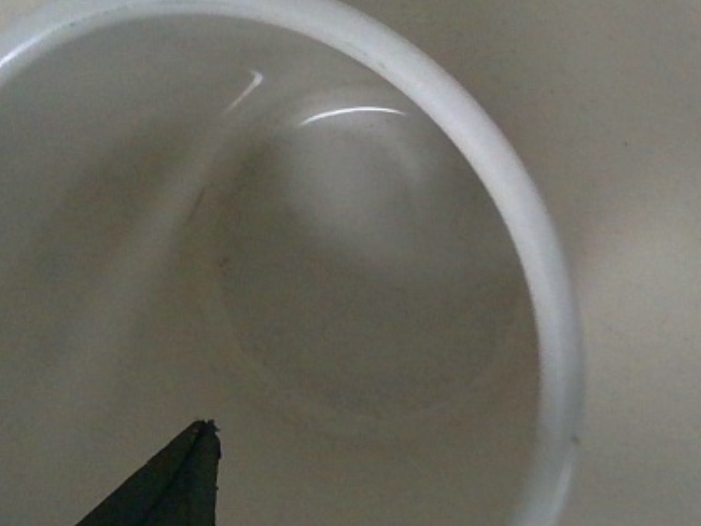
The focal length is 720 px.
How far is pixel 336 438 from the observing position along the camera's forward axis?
0.17 meters

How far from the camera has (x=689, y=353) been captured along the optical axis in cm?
15.5

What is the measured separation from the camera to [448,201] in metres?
0.16

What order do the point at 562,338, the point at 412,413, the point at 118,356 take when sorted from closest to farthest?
the point at 562,338, the point at 118,356, the point at 412,413

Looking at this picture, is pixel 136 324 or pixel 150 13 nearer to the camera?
pixel 150 13

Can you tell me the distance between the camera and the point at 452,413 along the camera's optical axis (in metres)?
0.17

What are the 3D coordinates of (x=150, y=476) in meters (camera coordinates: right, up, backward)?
(-0.024, -0.026, -0.089)

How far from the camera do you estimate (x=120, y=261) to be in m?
0.15

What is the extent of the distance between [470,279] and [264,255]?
5.0 cm

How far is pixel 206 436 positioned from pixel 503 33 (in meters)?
0.11

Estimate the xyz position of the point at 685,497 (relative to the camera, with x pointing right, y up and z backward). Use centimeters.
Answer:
(7.7, -5.4, -15.8)

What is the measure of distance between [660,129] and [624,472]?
3.11 inches

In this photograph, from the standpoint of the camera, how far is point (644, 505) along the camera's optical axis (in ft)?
0.53

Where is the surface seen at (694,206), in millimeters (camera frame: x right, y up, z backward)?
(75, 12, -150)

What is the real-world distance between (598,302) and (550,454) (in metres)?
0.08

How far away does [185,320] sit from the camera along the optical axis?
0.17 m

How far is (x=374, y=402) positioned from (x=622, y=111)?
88mm

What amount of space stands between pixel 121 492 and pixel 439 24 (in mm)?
119

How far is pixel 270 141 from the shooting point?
0.17 meters

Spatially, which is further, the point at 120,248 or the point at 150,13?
the point at 120,248

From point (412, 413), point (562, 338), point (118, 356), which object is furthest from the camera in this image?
point (412, 413)

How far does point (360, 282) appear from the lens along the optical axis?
171 mm
